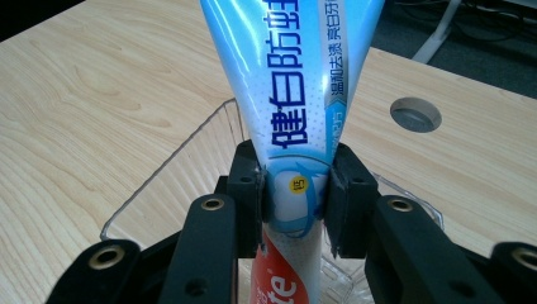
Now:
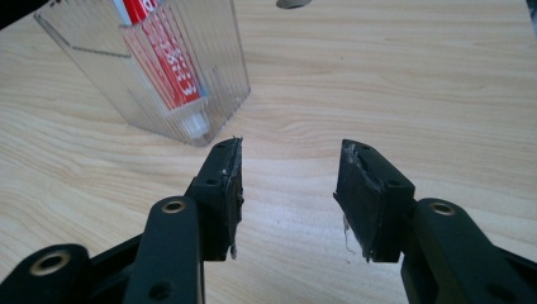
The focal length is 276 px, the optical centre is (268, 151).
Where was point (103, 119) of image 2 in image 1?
hidden
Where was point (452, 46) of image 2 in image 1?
out of view
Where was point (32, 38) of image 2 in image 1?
[77, 51]
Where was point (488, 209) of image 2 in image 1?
out of view
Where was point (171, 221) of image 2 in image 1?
on the gripper
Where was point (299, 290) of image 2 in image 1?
out of view
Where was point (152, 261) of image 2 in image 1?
on the gripper
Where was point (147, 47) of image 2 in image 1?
out of view
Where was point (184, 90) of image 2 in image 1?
out of view
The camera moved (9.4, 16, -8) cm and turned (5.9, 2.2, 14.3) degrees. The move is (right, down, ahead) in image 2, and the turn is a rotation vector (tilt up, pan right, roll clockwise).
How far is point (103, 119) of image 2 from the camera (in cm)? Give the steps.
Match in image 1: hidden, so can't triangulate
Depth by eye ≈ 27.5 cm
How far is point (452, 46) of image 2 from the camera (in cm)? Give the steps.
Match in image 1: out of view, so can't triangulate
Depth by eye ≈ 25.2 cm
